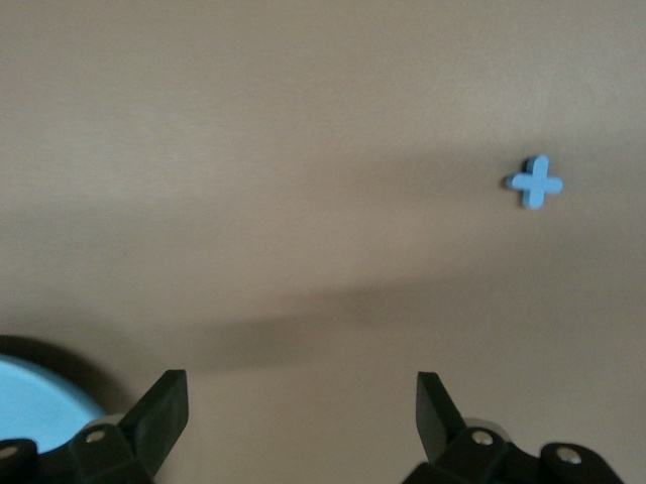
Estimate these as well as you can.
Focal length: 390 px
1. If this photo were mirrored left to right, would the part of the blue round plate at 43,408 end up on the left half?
No.
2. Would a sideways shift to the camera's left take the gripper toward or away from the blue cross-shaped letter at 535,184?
Away from.
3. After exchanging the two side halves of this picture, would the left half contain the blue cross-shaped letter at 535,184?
Yes.
